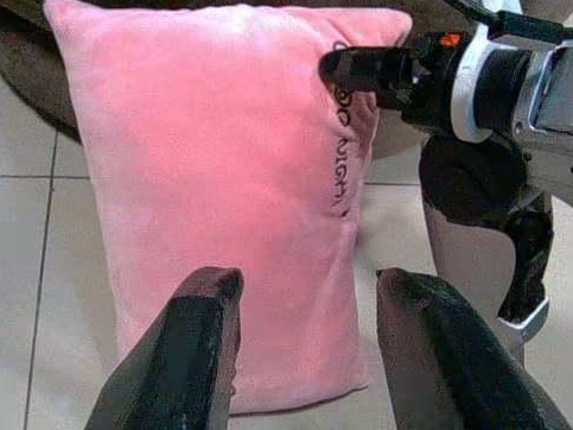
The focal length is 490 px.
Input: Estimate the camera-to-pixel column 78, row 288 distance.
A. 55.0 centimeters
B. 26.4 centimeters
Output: A
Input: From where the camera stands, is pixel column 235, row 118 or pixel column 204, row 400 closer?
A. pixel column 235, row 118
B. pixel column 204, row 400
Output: B
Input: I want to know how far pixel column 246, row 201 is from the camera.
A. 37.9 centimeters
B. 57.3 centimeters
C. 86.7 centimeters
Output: A
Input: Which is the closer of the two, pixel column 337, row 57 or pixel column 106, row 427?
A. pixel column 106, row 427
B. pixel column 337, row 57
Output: A
